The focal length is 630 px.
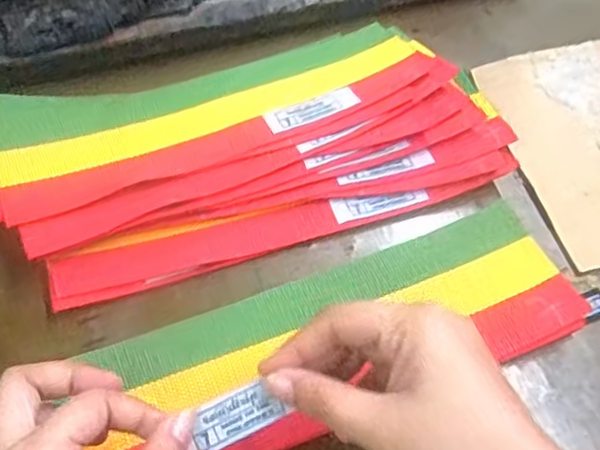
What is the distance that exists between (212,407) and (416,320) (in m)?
0.10

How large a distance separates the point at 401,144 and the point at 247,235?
11.4 cm

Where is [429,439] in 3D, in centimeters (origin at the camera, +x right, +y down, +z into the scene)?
(4.7, 7.9, 24.3)

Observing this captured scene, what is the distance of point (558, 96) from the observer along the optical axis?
45.0 cm

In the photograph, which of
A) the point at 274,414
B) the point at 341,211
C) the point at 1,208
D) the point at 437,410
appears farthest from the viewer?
the point at 341,211

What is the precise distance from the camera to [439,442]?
0.792ft

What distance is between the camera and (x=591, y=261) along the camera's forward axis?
0.39m

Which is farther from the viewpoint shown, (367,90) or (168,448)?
(367,90)

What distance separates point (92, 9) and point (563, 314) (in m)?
0.35

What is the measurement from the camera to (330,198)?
392 mm

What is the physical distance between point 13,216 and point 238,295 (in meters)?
0.14

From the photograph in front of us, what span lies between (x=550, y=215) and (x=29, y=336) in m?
0.32

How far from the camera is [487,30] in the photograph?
0.48m

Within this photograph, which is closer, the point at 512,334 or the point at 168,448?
the point at 168,448

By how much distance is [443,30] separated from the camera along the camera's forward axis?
18.87 inches

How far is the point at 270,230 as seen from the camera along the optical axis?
37.8 cm

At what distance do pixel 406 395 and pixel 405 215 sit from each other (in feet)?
0.54

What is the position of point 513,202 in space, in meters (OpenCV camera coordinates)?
(0.131, -0.014, 0.412)

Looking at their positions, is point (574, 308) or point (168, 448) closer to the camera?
point (168, 448)

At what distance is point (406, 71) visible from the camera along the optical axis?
0.41 m

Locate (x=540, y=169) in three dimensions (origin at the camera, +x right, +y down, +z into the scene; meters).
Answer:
(0.149, -0.035, 0.418)

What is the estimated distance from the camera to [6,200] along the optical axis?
0.35m

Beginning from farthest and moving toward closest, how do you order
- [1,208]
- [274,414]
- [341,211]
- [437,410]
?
[341,211], [1,208], [274,414], [437,410]
